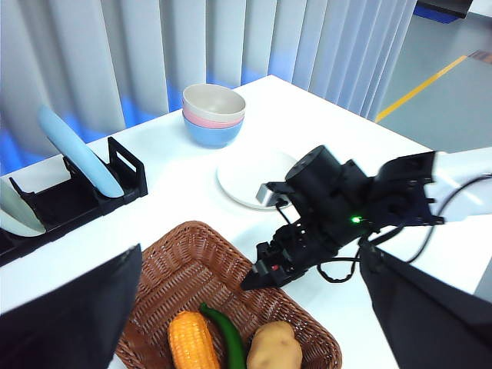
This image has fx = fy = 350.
(1) left or right of the jaws: the green cucumber at <227, 334>
Solution: Left, that's it.
(2) left or right of the gripper, the basket at <193, 231>?
Solution: Should be left.
(3) Up or down in the image to point at the green cucumber at <227, 334>?
Solution: Shift down.
(4) find the forward offset of the green cucumber at <227, 334> from the fingertips along the gripper's pointing direction
Give it in centimetres.
Solution: Approx. 26.6 centimetres.
